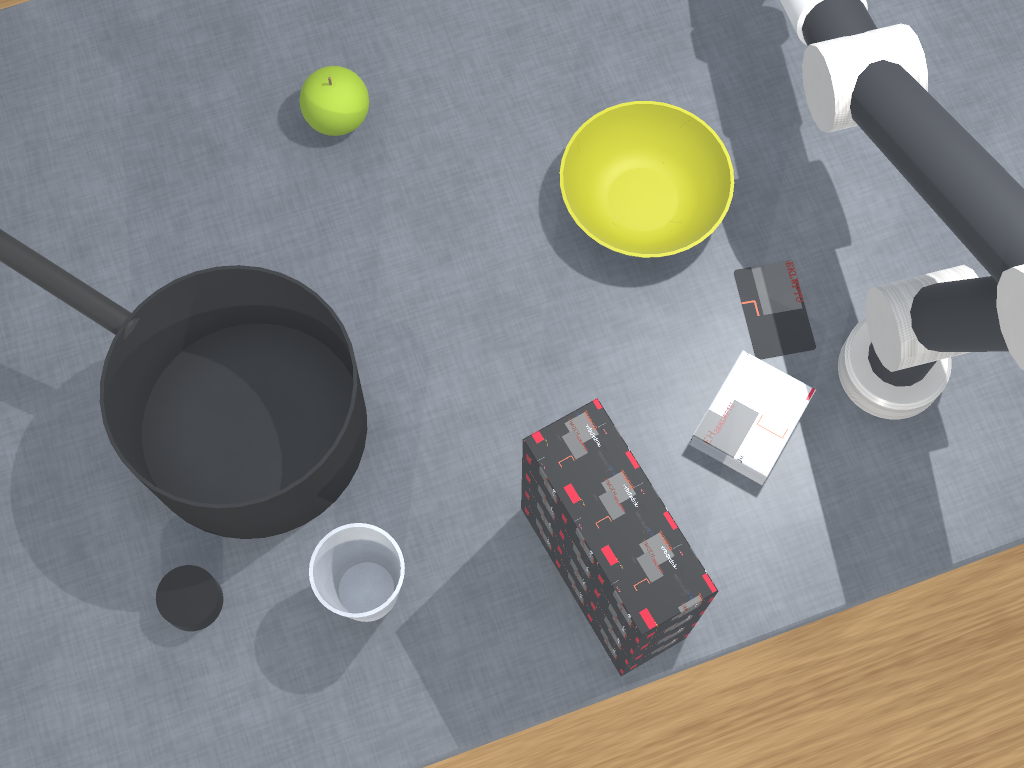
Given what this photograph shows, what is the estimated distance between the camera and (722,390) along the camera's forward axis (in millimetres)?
1221

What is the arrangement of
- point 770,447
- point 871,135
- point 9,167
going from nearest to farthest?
point 871,135 < point 770,447 < point 9,167

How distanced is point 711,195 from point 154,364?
505 mm

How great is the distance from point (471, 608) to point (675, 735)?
96.4 centimetres

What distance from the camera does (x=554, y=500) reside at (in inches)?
40.73

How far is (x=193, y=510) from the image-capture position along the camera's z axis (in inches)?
44.12

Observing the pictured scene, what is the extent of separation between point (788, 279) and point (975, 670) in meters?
1.041

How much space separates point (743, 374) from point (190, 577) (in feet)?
1.593

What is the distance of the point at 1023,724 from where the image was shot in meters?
2.066

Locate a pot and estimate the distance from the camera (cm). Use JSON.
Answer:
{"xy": [224, 393], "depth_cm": 124.5}

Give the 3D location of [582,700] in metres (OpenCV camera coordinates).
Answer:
(0.056, 0.253, 1.164)

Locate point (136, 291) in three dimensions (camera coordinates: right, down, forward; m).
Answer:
(-0.330, -0.081, 1.280)

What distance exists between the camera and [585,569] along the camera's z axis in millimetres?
1062

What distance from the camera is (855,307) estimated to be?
1275 millimetres

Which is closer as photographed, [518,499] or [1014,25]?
[518,499]

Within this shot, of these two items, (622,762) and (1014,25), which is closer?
(1014,25)

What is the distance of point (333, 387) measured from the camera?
4.090ft

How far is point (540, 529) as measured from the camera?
1172 mm

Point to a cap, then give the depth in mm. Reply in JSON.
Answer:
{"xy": [189, 598], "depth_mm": 1167}
